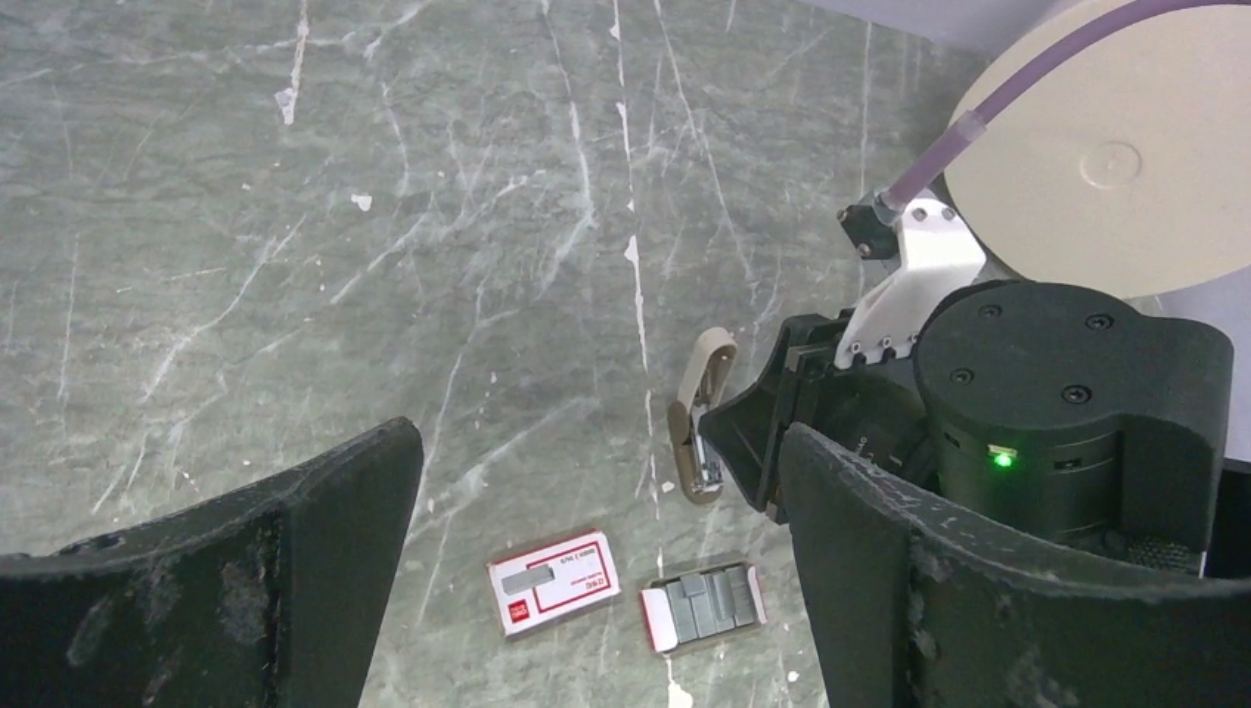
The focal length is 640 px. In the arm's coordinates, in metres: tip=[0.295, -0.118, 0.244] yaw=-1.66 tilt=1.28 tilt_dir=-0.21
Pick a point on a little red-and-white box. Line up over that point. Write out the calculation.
Little red-and-white box: at (553, 581)
Going straight down, the gripper lands at: (459, 530)
Gap right in the picture ≈ 0.052 m
Gap up in the picture ≈ -0.027 m
Picture right, in the arm's axes = (cos(yaw), sin(yaw)) = (cos(-1.66), sin(-1.66)) = (-0.089, -0.996)
Picture up, in the arm's axes = (-sin(yaw), cos(yaw)) = (0.996, -0.089)
Move = gap right × picture right + gap up × picture up = 0.052 × (-0.089, -0.996) + (-0.027) × (0.996, -0.089) = (-0.032, -0.049) m
New position = tip + move = (0.295, -0.118) + (-0.032, -0.049) = (0.263, -0.167) m
Length of the move = √((-0.032)² + (-0.049)²) = 0.059 m
Lined up before moving (within 0.02 m)? 0.059 ≥ 0.02, so no
